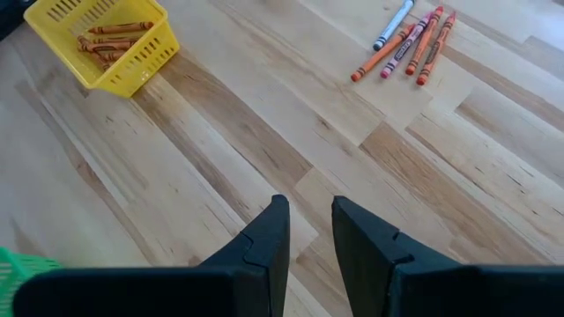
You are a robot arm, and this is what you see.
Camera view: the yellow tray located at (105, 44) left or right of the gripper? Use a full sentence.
To grasp the yellow tray located at (105, 44), the jaws have to slide left.
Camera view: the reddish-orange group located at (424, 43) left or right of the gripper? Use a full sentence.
To grasp the reddish-orange group located at (424, 43), the jaws have to slide right.
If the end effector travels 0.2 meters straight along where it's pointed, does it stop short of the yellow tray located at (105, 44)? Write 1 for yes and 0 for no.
1
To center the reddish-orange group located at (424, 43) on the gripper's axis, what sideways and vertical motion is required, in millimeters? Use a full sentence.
It's 132 millimeters to the right and 64 millimeters up in the gripper's frame.
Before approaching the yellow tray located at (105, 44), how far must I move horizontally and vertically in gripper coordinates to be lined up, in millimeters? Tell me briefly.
It's 241 millimeters to the left and 65 millimeters up.
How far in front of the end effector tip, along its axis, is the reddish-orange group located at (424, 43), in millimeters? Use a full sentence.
Moving straight along its axis, the tool tip reaches the level of the reddish-orange group located at (424, 43) after 226 millimeters.
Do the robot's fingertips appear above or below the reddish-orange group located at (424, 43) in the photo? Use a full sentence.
In the photo, the robot's fingertips are below the reddish-orange group located at (424, 43).
